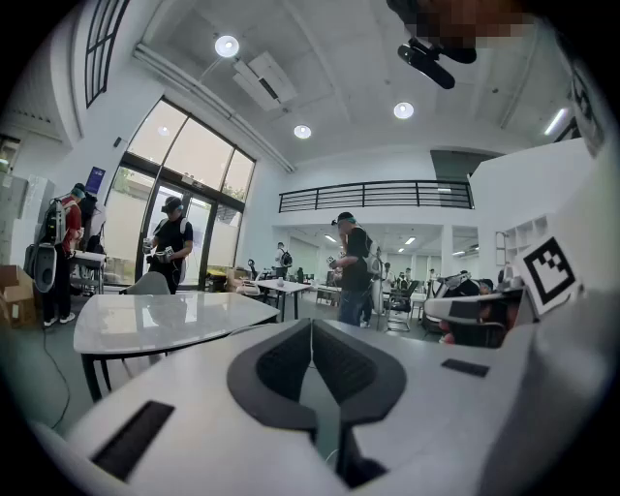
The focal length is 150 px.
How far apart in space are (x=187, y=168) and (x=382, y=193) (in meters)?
5.449

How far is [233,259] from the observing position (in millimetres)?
4421

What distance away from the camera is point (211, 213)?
11.865ft

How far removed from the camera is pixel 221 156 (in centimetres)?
362.5

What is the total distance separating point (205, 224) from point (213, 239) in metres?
0.499

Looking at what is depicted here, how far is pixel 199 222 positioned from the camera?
335.1cm

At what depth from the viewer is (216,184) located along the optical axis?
364.1 centimetres

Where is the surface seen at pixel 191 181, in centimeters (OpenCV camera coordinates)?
(-297.3, -168.0, 292.5)

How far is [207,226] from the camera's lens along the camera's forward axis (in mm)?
3555

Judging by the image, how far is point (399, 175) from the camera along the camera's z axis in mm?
3884

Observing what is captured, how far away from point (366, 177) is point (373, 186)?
0.420 m

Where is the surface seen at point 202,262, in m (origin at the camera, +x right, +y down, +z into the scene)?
(-2.905, 0.389, 3.494)

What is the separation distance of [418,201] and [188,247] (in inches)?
204.40

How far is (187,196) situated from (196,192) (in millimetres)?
246

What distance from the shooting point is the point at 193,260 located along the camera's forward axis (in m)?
3.276

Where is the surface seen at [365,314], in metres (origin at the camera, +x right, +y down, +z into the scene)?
(1.135, 1.335, 2.678)

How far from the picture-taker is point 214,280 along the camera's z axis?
3586 mm
